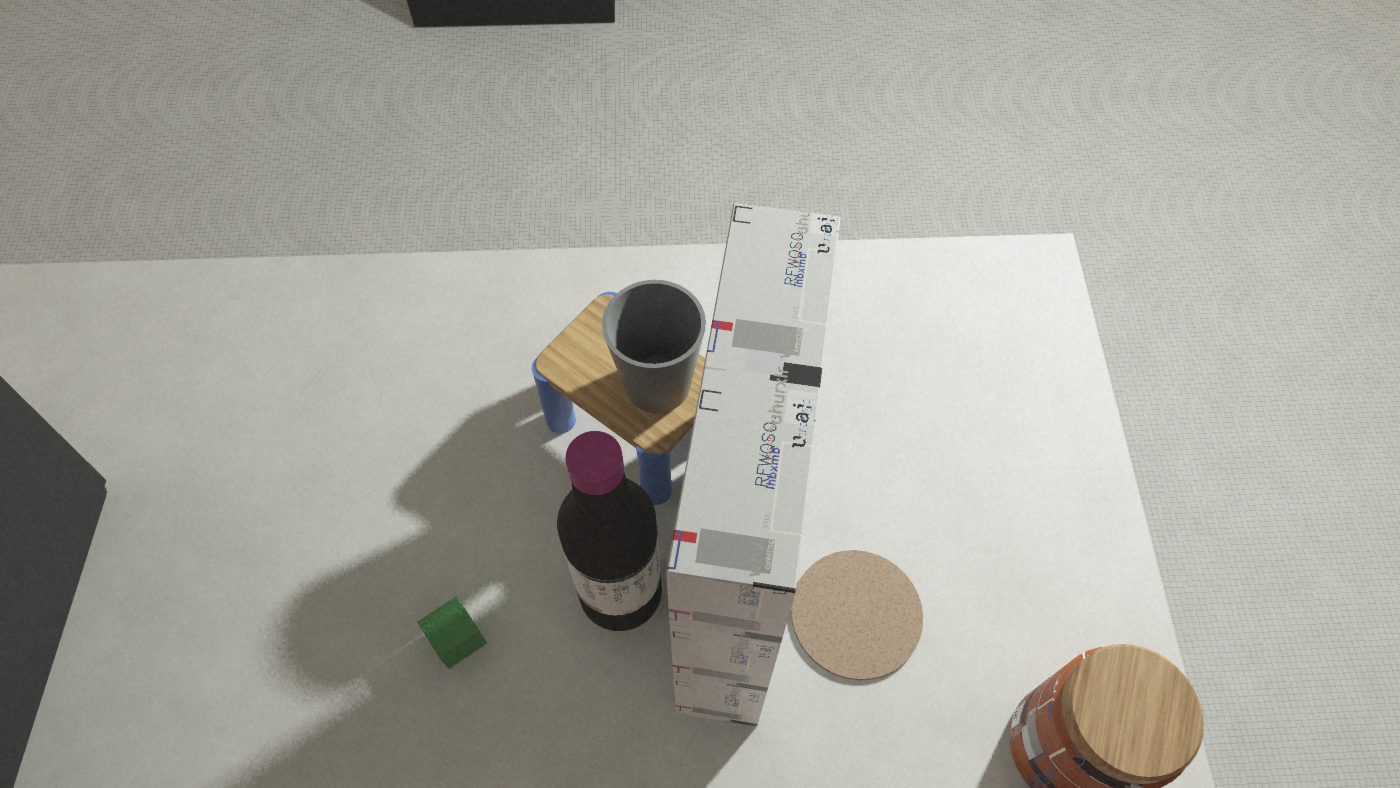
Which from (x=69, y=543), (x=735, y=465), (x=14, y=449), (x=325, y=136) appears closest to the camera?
(x=735, y=465)

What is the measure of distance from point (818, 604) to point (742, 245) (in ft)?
1.05

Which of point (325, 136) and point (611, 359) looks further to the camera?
point (325, 136)

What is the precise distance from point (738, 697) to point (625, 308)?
257 millimetres

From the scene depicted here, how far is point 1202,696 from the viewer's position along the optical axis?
4.670ft

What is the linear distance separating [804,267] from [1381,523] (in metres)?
1.42

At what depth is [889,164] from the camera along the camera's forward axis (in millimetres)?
1856

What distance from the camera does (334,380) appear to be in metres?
0.83

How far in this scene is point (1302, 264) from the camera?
1761 millimetres

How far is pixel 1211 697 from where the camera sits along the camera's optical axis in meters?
1.42

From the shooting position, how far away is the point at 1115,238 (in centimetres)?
178.3

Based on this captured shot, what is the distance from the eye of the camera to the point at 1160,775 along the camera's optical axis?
0.58 metres

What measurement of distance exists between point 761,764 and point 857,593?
13.7 cm

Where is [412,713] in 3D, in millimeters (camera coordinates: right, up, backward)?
(-196, -218, -714)

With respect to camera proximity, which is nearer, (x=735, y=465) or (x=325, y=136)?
(x=735, y=465)

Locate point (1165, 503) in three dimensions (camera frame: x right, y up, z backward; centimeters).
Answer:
(69.1, -16.3, -155.6)

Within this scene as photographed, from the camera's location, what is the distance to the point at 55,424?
815 mm
